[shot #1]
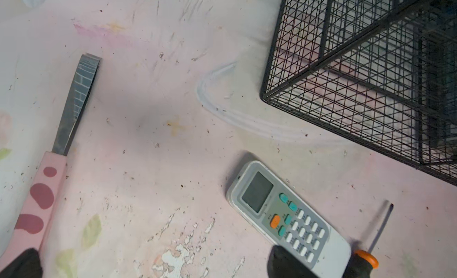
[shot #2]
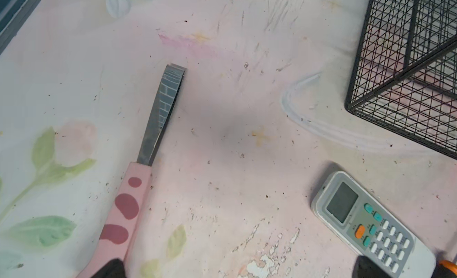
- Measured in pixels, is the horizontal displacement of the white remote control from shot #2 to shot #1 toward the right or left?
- left
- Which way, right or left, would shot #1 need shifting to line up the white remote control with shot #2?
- right
